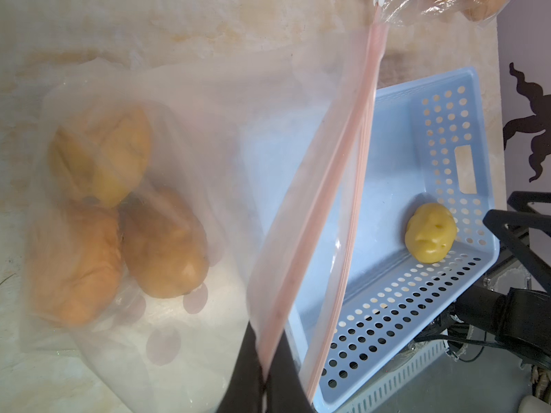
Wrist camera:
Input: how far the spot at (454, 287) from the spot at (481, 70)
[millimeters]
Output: 419 millimeters.
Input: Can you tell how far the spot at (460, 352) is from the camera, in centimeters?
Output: 47.0 centimeters.
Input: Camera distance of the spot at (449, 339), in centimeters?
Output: 42.1 centimeters.
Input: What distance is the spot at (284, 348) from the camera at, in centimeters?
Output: 7.6 centimeters.
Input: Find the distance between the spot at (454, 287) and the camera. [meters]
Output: 0.317 meters.
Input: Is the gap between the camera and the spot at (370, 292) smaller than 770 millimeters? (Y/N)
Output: Y.
